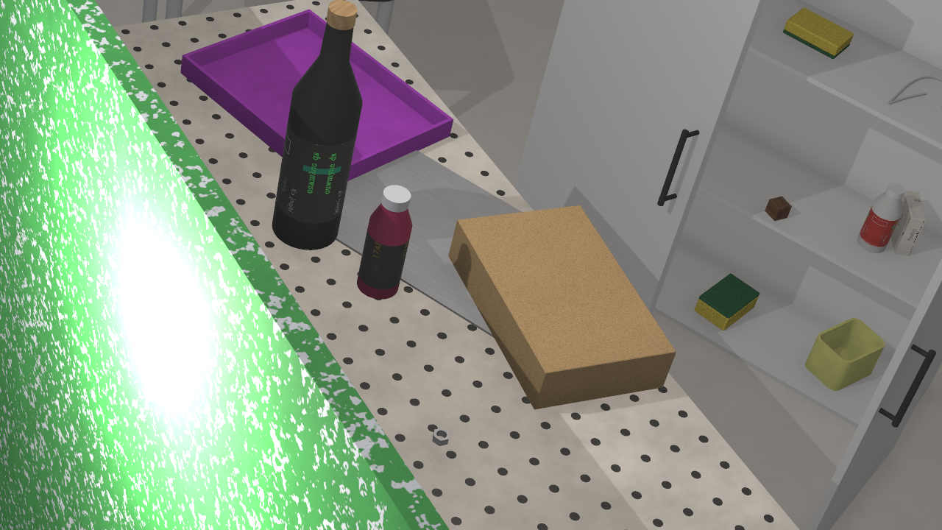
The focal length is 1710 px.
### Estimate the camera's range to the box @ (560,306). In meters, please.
1.86 meters

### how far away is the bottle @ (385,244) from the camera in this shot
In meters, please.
1.85 meters

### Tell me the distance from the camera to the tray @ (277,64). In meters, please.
2.19 meters

